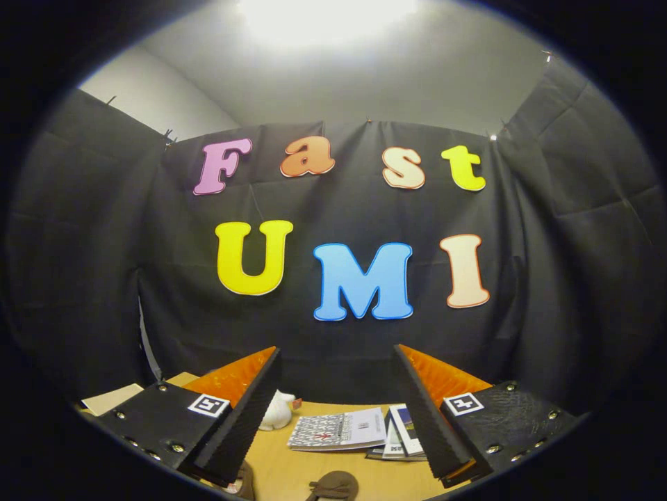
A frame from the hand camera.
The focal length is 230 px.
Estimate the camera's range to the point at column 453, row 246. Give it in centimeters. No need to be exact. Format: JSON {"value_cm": 83}
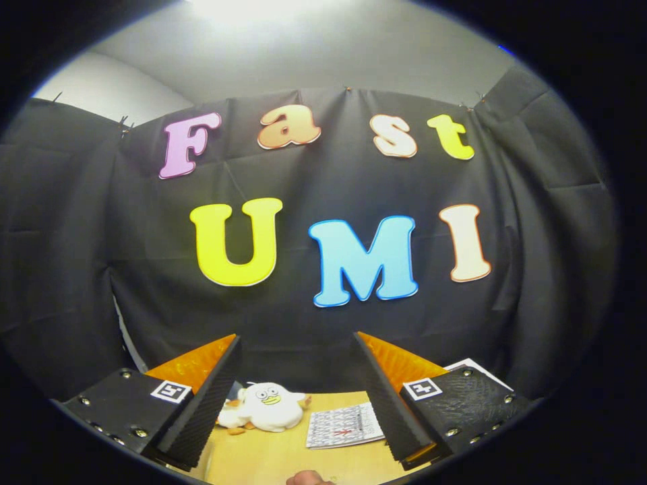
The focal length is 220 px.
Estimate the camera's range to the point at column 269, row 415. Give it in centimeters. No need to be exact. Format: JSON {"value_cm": 36}
